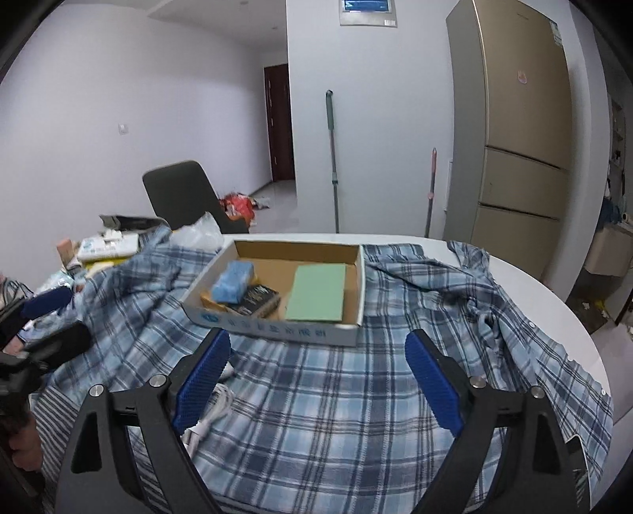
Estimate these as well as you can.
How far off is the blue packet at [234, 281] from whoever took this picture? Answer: about 0.324m
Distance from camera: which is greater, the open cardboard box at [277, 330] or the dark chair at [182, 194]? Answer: the dark chair
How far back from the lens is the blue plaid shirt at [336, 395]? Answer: about 0.224m
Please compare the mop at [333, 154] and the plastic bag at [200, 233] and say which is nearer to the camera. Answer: the plastic bag
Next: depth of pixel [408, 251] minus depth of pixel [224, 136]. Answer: about -2.118m
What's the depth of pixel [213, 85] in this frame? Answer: about 2.093m
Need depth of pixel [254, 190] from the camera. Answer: about 3.581m
